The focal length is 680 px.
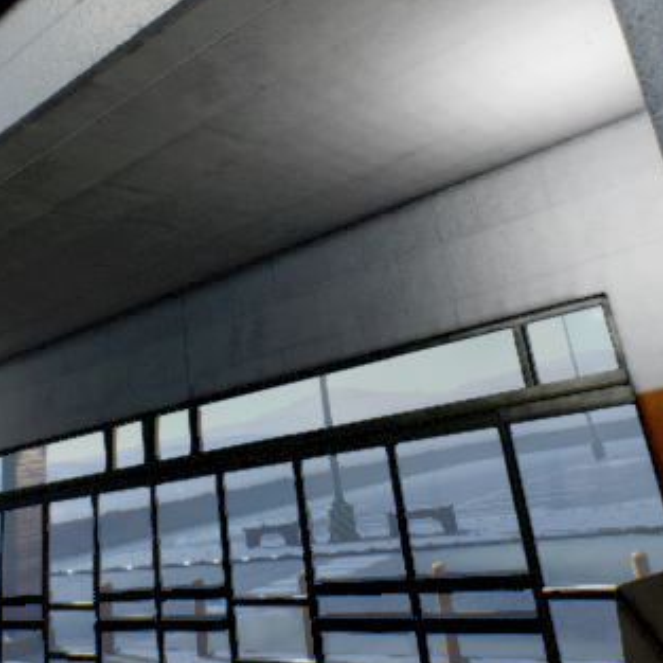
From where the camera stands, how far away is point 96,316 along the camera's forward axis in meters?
7.66

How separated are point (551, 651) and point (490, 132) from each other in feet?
11.2

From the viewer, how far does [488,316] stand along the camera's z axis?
498 centimetres

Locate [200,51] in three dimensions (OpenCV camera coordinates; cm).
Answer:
(-61, -130, 298)

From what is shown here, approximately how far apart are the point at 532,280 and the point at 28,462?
34.9 ft

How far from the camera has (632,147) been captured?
4330 millimetres

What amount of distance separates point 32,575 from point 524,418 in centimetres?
1035

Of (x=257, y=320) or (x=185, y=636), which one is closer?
(x=257, y=320)

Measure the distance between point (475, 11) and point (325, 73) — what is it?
2.67 ft

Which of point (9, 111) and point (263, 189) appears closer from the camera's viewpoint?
point (9, 111)

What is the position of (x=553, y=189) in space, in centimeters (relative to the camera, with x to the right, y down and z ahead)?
(159, -103, 467)

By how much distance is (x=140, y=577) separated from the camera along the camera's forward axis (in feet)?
67.7

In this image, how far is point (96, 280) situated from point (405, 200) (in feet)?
9.74

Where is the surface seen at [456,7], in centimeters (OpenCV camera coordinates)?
(57, -149, 288)

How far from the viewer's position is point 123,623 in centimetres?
746

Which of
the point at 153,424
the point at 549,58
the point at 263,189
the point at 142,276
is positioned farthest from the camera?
the point at 153,424

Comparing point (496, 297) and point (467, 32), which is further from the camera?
point (496, 297)

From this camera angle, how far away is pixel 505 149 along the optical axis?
4.59m

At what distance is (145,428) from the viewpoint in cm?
753

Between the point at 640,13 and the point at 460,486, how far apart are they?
113 ft

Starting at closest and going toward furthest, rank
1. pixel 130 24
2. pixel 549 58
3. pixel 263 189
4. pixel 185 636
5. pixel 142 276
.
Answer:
pixel 130 24 < pixel 549 58 < pixel 263 189 < pixel 142 276 < pixel 185 636

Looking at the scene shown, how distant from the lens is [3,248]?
518cm

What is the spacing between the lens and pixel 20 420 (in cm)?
897
